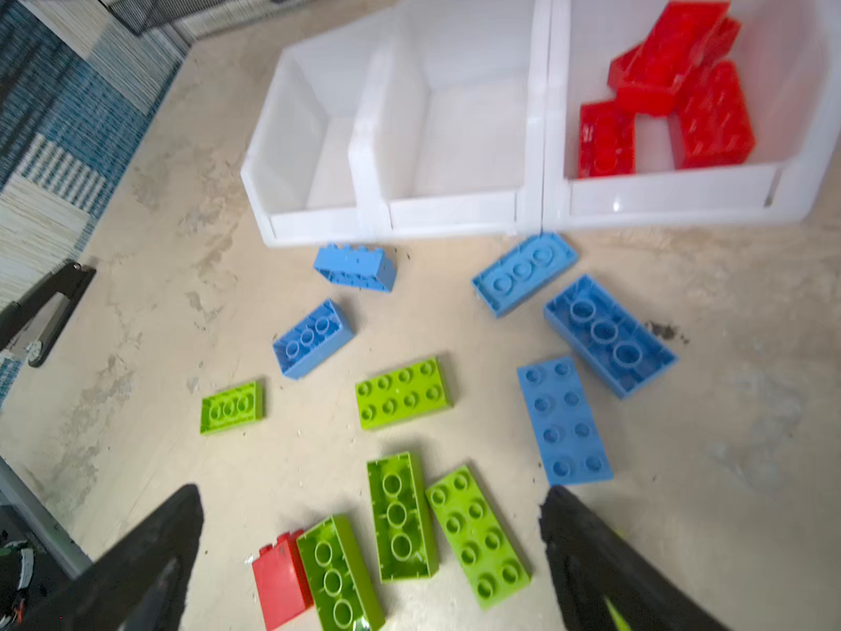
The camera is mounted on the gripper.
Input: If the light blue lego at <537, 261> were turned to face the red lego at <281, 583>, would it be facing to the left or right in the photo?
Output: left
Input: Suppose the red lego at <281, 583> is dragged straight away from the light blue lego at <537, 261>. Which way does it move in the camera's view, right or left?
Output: left
